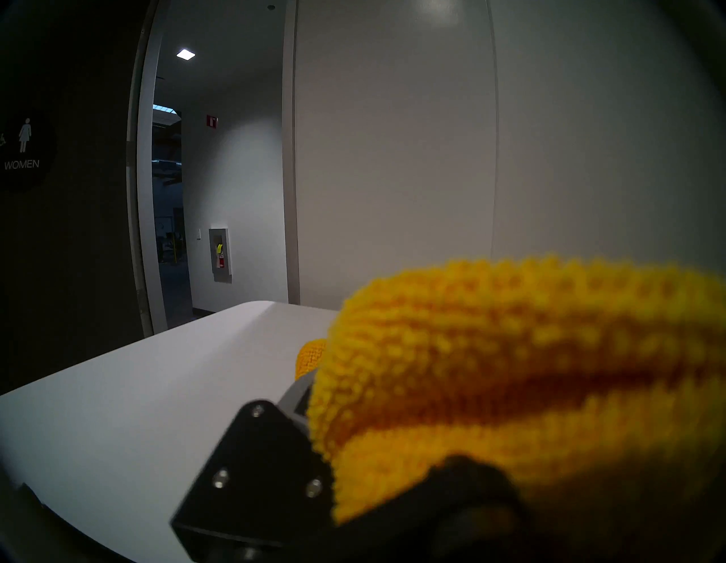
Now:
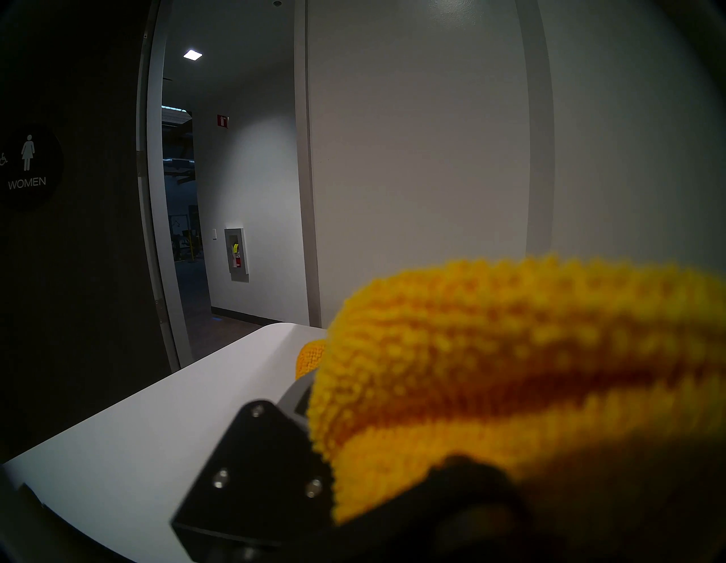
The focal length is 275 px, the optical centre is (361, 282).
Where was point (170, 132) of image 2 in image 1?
[159, 133]
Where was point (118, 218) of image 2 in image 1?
[105, 205]
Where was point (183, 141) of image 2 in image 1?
[172, 142]
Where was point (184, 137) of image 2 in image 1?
[173, 138]
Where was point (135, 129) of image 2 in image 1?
[127, 121]
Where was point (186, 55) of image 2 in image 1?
[180, 54]
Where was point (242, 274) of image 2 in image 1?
[224, 275]
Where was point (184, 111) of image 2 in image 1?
[174, 113]
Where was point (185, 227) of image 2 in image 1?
[169, 229]
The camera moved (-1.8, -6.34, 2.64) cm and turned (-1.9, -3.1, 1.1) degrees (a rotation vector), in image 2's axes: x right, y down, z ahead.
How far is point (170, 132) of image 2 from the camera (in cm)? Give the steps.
In image 1: (159, 133)
Lens distortion: too large to triangulate
Depth by eye ~ 314.4 cm
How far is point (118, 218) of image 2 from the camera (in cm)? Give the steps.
In image 1: (105, 205)
Lens distortion: too large to triangulate
Depth by eye ~ 94.2 cm
